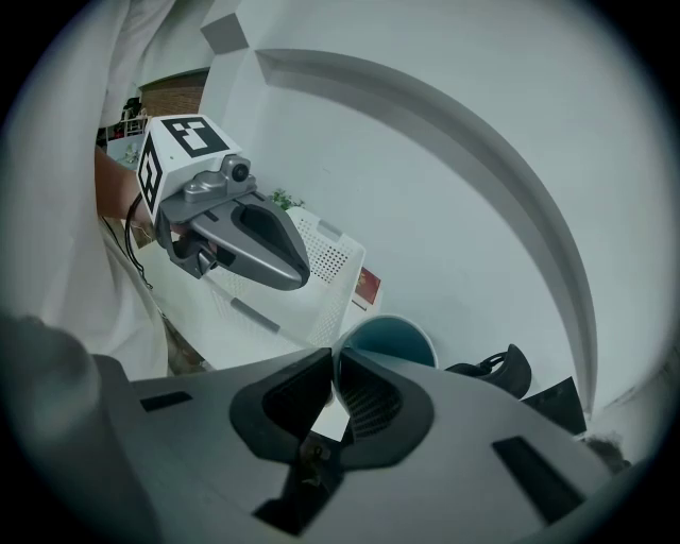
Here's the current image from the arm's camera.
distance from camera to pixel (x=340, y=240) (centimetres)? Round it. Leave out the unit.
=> 48
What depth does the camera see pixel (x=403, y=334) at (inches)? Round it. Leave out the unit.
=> 5
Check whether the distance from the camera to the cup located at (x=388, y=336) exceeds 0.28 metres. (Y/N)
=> N
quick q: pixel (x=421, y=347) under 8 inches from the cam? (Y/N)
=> Y
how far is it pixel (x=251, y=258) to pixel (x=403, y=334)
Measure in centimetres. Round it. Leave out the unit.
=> 13
